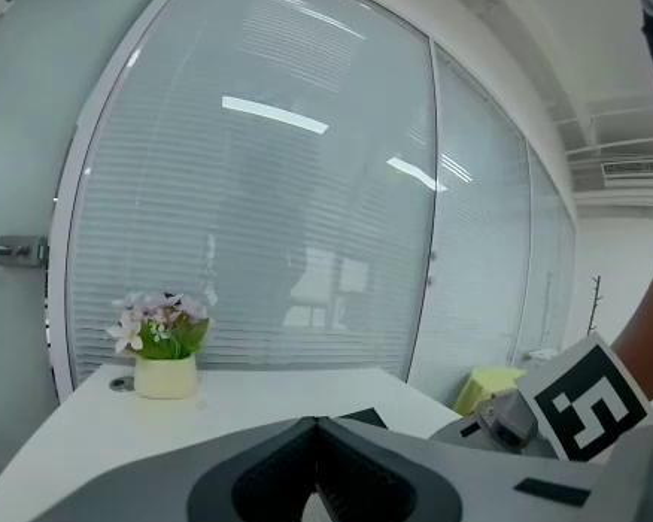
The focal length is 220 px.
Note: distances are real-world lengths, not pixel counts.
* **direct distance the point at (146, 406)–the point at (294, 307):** 41 cm
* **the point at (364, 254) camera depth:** 68 cm
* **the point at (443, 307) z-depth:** 82 cm
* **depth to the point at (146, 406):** 27 cm
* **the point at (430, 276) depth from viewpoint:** 79 cm
